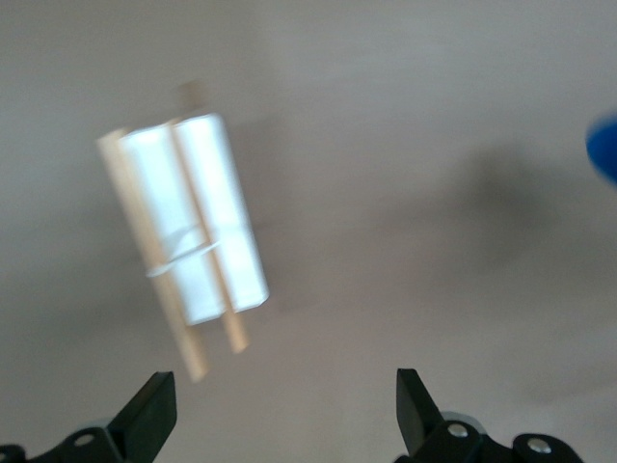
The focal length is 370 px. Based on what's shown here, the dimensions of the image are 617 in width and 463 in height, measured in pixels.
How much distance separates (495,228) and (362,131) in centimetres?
23.5

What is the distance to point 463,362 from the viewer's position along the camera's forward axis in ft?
1.891

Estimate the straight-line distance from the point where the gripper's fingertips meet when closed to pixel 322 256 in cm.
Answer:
33.0

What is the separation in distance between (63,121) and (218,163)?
0.558ft

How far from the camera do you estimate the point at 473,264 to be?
53.2 cm

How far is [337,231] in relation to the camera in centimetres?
48.5

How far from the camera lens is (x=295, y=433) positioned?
1.850 ft

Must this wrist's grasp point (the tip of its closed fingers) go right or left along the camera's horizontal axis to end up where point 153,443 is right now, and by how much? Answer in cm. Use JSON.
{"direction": "left", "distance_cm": 4.5}

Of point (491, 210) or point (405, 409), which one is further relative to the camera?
point (491, 210)

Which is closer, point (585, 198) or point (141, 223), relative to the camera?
point (141, 223)

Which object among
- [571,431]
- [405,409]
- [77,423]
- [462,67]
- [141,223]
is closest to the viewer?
[405,409]

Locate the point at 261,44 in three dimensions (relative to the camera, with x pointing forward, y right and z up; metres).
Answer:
(0.412, -0.055, 0.212)

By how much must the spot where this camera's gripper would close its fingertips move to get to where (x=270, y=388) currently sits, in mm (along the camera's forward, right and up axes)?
(371, -49, -157)

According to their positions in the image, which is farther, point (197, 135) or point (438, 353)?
point (438, 353)

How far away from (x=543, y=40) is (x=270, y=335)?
20.21 inches

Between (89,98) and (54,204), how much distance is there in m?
0.126

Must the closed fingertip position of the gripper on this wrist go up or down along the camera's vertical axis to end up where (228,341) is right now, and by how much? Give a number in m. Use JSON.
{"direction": "down", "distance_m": 0.081}

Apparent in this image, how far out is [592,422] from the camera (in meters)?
0.657

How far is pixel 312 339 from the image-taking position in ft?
1.719

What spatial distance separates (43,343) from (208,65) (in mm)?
397

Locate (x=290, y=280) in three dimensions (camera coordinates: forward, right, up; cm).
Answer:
(49.4, -2.7, -5.9)

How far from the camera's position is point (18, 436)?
0.493 metres

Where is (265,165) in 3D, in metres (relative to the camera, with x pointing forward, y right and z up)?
(0.449, -0.055, 0.084)

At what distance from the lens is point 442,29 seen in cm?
43.7

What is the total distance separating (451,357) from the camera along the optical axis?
0.570 metres

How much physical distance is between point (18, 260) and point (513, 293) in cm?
65.9

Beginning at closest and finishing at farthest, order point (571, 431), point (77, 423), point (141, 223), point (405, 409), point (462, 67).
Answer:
point (405, 409)
point (141, 223)
point (462, 67)
point (77, 423)
point (571, 431)
